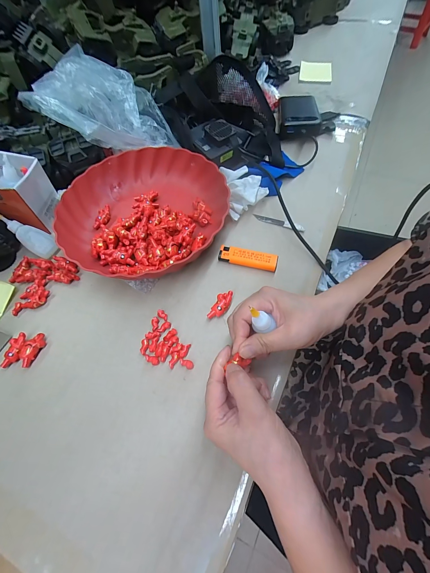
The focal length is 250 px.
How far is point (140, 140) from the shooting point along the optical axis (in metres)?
0.418

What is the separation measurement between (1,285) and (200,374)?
1.027ft

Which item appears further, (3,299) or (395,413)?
(3,299)

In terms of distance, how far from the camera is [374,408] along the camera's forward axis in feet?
0.601

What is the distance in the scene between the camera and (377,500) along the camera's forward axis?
160mm

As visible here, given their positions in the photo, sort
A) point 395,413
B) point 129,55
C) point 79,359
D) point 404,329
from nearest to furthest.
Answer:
point 395,413, point 404,329, point 79,359, point 129,55

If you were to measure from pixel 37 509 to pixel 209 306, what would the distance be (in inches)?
10.20

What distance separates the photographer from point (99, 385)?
28.8 cm

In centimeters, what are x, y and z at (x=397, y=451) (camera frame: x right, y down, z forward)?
(11.4, 10.3, 15.7)

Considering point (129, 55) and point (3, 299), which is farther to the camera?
point (129, 55)

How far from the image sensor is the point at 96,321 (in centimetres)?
33.1

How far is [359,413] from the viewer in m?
0.191

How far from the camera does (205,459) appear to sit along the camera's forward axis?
0.813 ft

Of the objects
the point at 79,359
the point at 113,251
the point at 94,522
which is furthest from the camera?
the point at 113,251

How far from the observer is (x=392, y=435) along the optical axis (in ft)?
0.533

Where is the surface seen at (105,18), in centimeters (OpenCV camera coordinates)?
(-24.8, -60.6, 57.0)

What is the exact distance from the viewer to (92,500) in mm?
236

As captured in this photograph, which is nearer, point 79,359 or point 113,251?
point 79,359

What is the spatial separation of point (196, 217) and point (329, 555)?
14.96 inches

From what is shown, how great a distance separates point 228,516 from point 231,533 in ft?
0.038

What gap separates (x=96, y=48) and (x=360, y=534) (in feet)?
2.831

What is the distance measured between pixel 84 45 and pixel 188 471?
0.809m

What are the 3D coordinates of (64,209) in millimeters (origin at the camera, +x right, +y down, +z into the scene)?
(-225, -115, 375)
